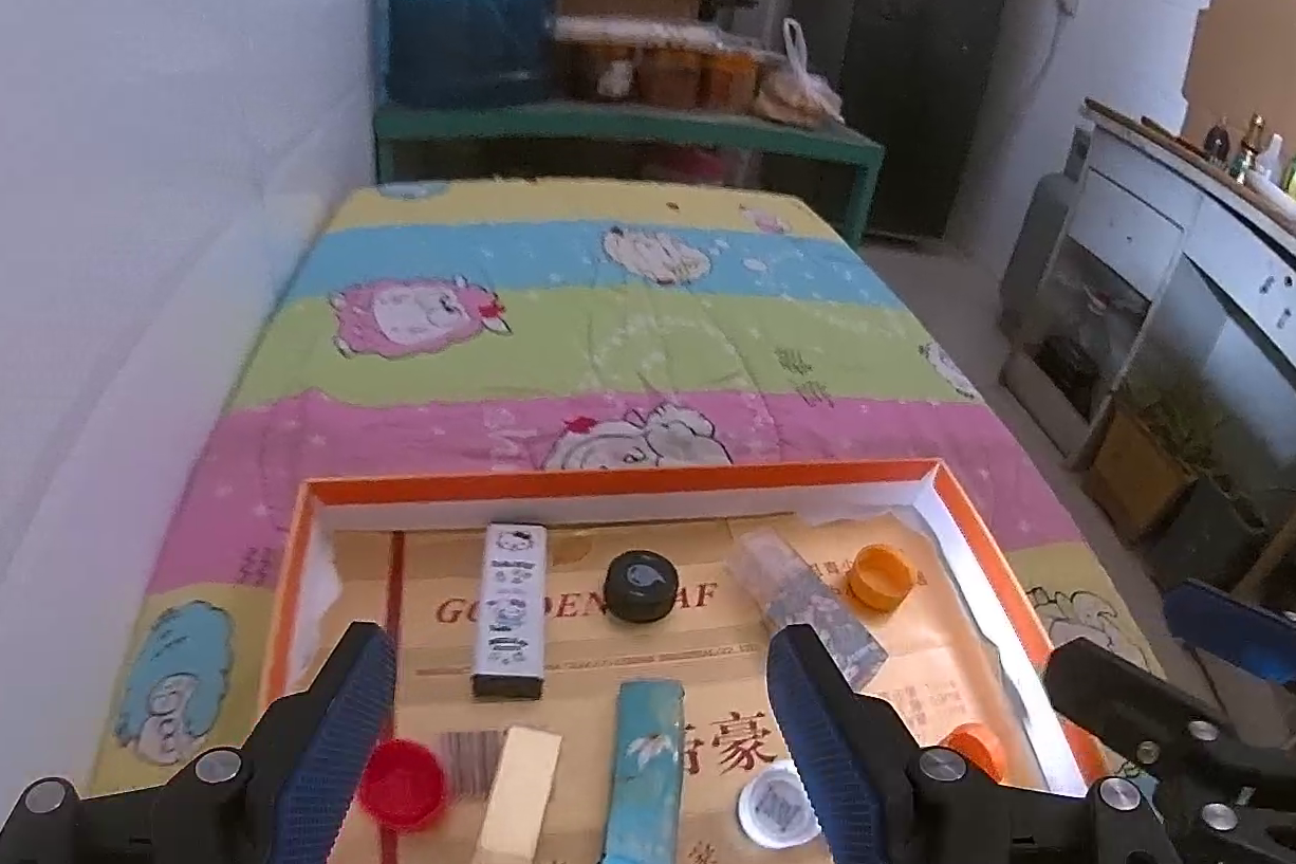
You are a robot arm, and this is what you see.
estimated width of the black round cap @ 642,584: 2.9 centimeters
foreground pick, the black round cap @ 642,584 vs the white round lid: the white round lid
